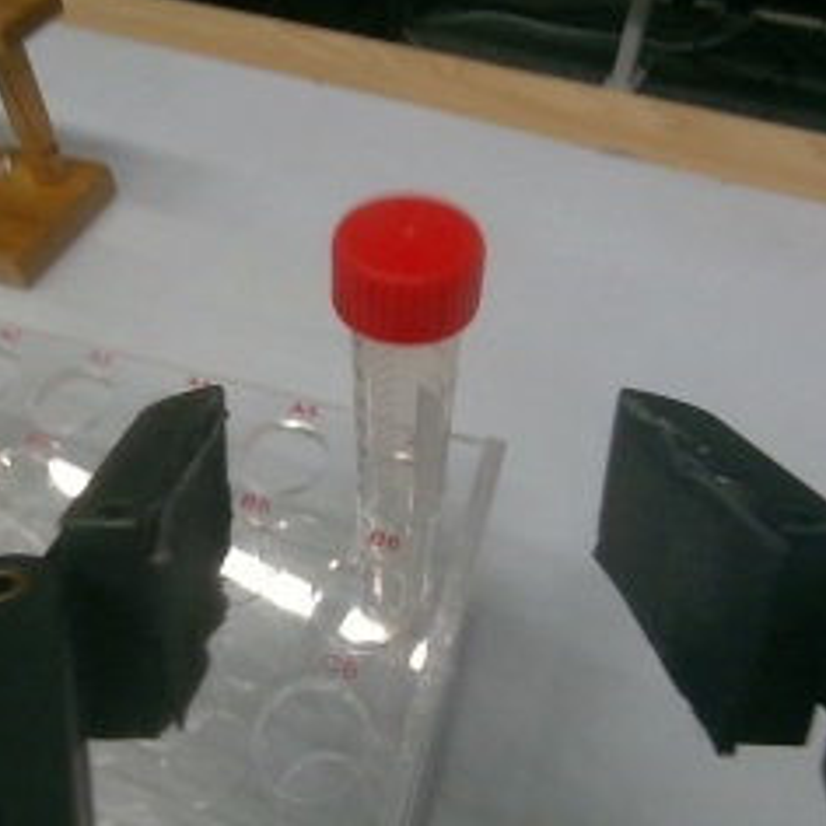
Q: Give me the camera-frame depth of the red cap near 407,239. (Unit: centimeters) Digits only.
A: 10.0
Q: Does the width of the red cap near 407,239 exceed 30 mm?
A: No
